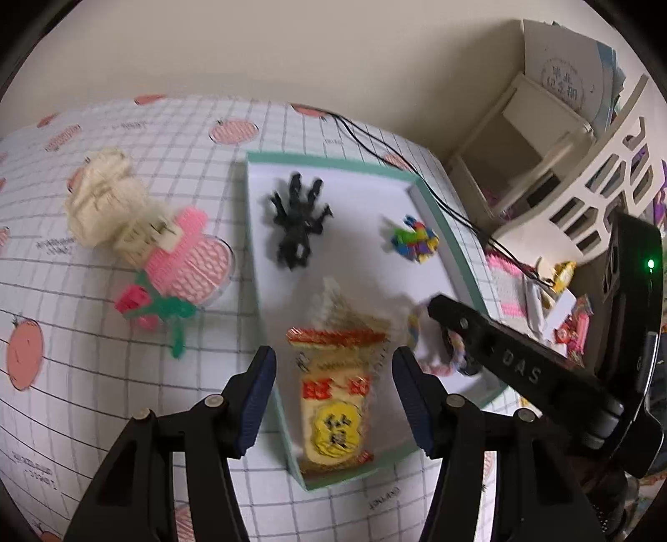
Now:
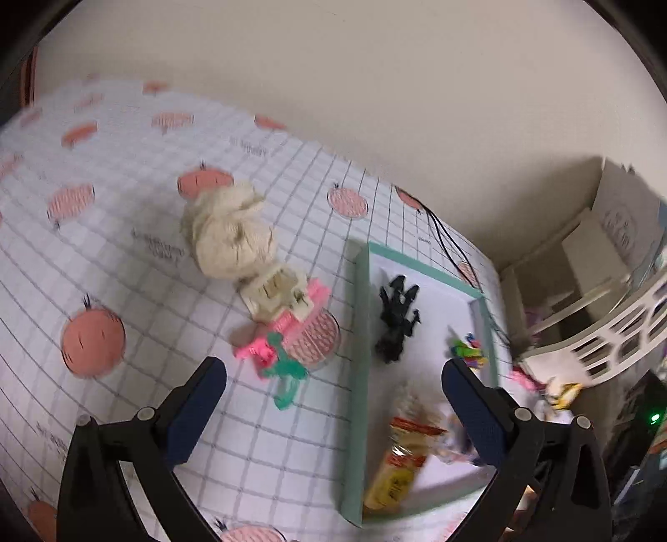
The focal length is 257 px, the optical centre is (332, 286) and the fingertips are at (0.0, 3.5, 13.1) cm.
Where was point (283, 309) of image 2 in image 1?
[150, 247]
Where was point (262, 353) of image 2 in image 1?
[135, 298]
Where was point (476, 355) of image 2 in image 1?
[423, 238]
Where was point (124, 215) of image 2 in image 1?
[30, 233]
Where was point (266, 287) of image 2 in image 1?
[131, 232]
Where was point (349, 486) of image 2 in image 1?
[284, 438]
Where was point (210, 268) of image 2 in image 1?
[86, 239]
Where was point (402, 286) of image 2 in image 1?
[298, 184]
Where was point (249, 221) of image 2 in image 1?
[115, 181]
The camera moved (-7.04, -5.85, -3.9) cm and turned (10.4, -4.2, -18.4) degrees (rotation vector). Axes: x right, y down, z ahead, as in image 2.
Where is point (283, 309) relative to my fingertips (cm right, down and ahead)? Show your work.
Same point in image 1: (150, 247)
Lens distortion: too large to triangulate
Depth by eye ≈ 20.1 cm
Right of the camera = (x - centre x) * depth / focal length = (283 - 332) * 20.1 / 257 = -3.8 cm
Down from the camera = (y - centre y) * depth / focal length = (309 - 286) * 20.1 / 257 = 1.8 cm
From the fingertips = (right, down, depth) - fingertips = (-3.8, 1.8, 20.1) - (0.0, 3.5, 13.1) = (-3.8, -1.7, 7.0) cm
Between the fingers? no
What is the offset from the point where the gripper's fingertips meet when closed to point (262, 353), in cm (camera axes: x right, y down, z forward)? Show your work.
Same point in image 1: (135, 298)
Lens distortion: too large to triangulate
Depth by eye ≈ 18.6 cm
Right of the camera ≈ -5.3 cm
Down from the camera ≈ 5.1 cm
From the fingertips = (right, down, depth) - fingertips = (-5.3, 5.1, 18.6) - (0.0, 3.5, 13.1) = (-5.3, 1.6, 5.5) cm
Between the fingers? no
